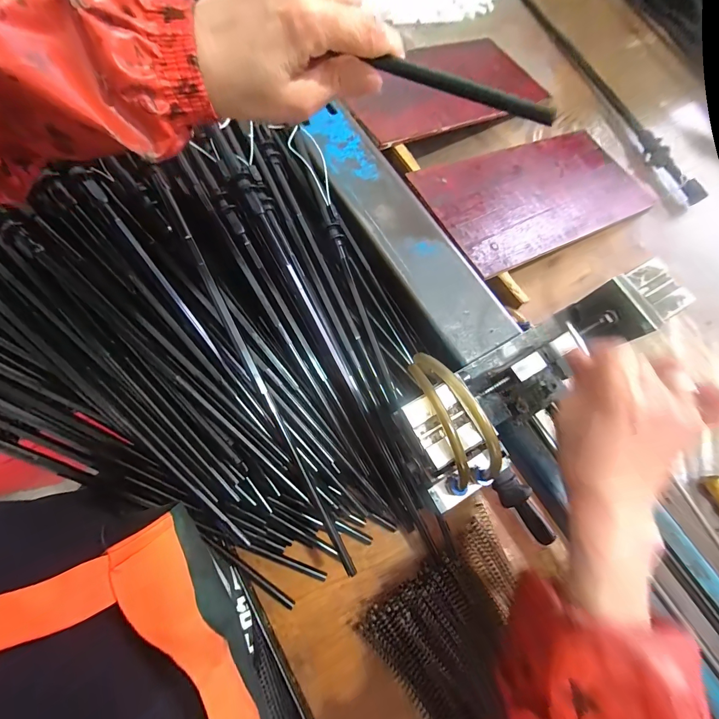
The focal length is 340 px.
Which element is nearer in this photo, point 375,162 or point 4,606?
point 4,606

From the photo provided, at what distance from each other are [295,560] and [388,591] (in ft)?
0.35

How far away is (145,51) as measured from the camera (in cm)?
18.4

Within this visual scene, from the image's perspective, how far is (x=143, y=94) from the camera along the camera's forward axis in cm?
19.2

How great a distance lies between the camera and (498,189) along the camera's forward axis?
44.9 cm

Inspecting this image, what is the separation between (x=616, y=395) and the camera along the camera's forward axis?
0.757 ft

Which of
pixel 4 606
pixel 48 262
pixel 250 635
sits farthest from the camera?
pixel 250 635

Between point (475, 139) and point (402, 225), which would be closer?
point (402, 225)

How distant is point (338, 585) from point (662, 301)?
415 millimetres

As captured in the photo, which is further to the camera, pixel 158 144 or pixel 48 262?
pixel 48 262

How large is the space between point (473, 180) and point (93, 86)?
0.41 m

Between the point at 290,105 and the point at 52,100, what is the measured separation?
4.97 inches

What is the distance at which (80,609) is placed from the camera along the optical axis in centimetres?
16.7

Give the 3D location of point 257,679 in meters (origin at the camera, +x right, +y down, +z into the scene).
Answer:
(-0.100, 0.314, 0.331)

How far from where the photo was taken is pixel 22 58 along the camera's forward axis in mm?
162

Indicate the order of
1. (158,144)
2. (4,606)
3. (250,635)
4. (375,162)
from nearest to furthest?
1. (4,606)
2. (158,144)
3. (250,635)
4. (375,162)

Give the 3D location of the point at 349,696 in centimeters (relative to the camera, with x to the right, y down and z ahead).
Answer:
(-0.9, 33.2, 33.1)

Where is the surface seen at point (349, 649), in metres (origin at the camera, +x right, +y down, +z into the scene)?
(-0.010, 0.298, 0.345)

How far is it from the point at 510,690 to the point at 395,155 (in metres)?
0.56

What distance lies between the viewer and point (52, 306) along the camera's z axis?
1.059 ft

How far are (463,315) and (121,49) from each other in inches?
12.78

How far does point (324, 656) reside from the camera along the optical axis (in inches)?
13.51

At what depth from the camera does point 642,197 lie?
519mm
